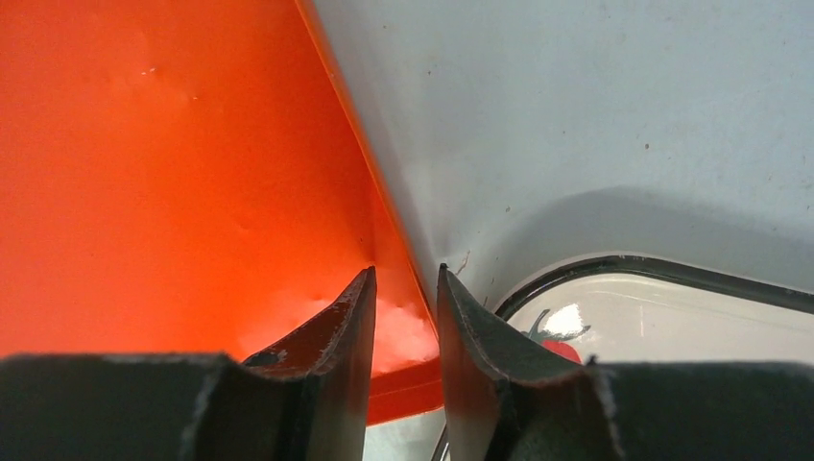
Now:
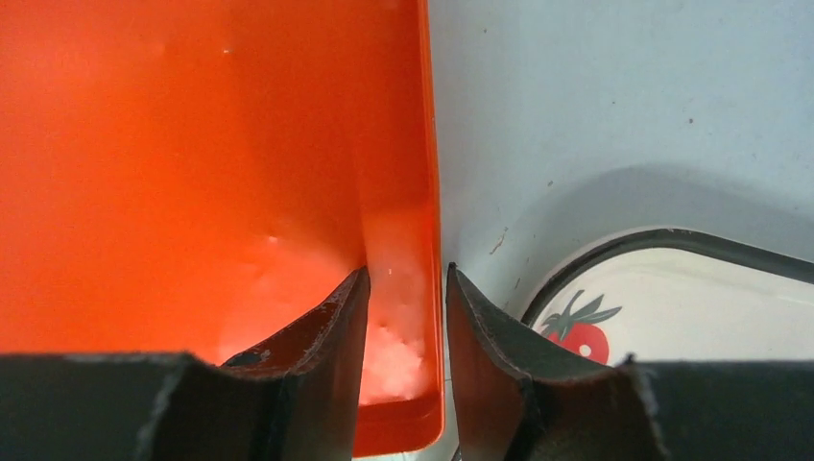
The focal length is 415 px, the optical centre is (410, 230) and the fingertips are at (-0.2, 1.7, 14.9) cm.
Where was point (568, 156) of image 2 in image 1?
[523, 183]
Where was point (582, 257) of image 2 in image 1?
[538, 280]
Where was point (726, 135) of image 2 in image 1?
[686, 159]
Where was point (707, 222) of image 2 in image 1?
[665, 247]
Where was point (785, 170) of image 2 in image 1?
[756, 191]
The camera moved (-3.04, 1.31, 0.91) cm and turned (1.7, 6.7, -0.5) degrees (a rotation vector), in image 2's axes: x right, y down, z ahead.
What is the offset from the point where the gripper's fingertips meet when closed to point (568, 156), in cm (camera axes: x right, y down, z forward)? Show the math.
Match in image 1: (523, 183)
Lens distortion: small
Without the rotation = (523, 183) rotated by (-1.7, -6.7, 0.5) degrees = (472, 197)
Disparity in x = 472 − 568 = -96 px
Pixels from centre = 472 − 410 = 62 px
Depth = (focal length × move right − pixels from centre × move ahead) / disparity = (415 × (-3.04) − 62 × 0.91) / (-96) = (-1261.6 − 56.42) / (-96) = -1318.02 / (-96) = 13.7 cm
Right of the camera = (x − centre x) × depth / focal length = (568 − 410) × 13.7 / 415 = 5.2 cm
Down from the camera = (y − centre y) × depth / focal length = (156 − 230) × 13.7 / 415 = -2.4 cm
Offset = (right, down, depth) − fingertips = (5.2, -2.4, 13.7) − (-0.2, 1.7, 14.9) = (5.4, -4.1, -1.2) cm
Is that point where the fingertips would close? no
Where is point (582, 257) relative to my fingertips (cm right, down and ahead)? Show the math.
Match in image 1: (538, 280)
Lens distortion: small
Without the rotation = (538, 280) rotated by (-1.7, -6.7, 0.5) degrees = (486, 292)
Disparity in x = 486 − 582 = -96 px
Pixels from centre = 486 − 410 = 76 px
Depth = (focal length × move right − pixels from centre × move ahead) / disparity = (415 × (-3.04) − 76 × 0.91) / (-96) = (-1261.6 − 69.16) / (-96) = -1330.76 / (-96) = 13.9 cm
Right of the camera = (x − centre x) × depth / focal length = (582 − 410) × 13.9 / 415 = 5.8 cm
Down from the camera = (y − centre y) × depth / focal length = (257 − 230) × 13.9 / 415 = 0.9 cm
Offset = (right, down, depth) − fingertips = (5.8, 0.9, 13.9) − (-0.2, 1.7, 14.9) = (6.0, -0.8, -1.0) cm
Is that point where the fingertips would close? no
